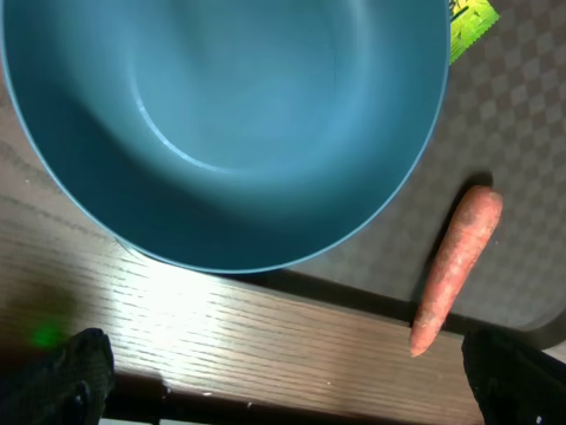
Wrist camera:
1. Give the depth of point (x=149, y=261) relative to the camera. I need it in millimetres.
Its depth is about 253mm.
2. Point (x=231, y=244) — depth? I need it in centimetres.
Around 21.4cm.
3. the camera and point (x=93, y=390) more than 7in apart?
No
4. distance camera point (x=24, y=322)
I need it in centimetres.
25.1cm or so.
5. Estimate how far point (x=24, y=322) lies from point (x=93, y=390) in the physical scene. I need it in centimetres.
Estimated: 21.0cm.
